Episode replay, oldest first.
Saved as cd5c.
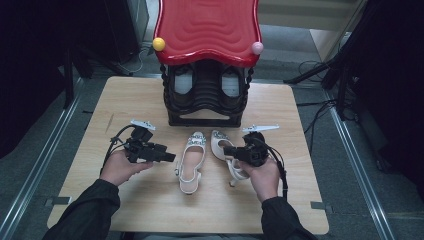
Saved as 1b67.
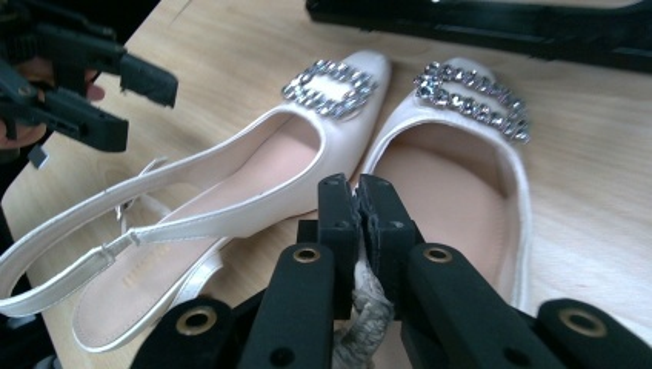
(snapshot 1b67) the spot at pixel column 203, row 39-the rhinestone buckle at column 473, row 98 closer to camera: The rhinestone buckle at column 473, row 98
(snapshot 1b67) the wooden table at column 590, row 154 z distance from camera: 164 millimeters
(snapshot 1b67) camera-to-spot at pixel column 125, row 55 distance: 225 millimeters
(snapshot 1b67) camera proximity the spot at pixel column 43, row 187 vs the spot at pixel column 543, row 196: The spot at pixel column 543, row 196
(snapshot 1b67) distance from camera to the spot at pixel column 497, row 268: 161 millimeters
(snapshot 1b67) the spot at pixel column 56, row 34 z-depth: 210 millimeters
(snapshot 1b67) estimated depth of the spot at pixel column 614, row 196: 153 millimeters
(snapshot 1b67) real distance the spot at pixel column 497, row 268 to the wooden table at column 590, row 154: 74 millimeters
